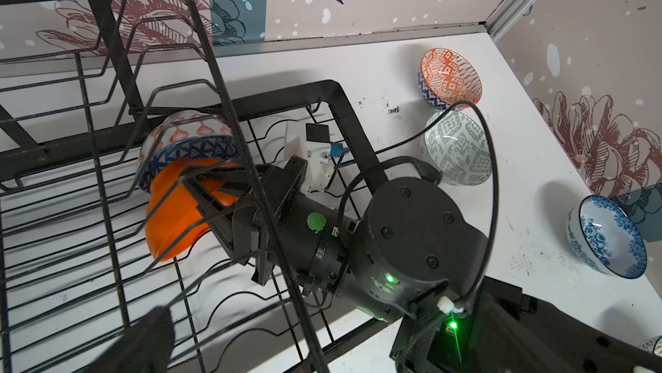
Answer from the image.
Is the blue-patterned bowl @ x=189, y=153 close enough for the gripper's fingertips, given they can travel 20 centimetres at most? Yes or no?
no
On which side of the gripper's jaws does the orange bowl @ x=169, y=225 appear in the photo, left or right?
left
Looking at the frame, which way is the blue-patterned bowl @ x=189, y=153 from the orange bowl @ x=169, y=225, up or down?
up
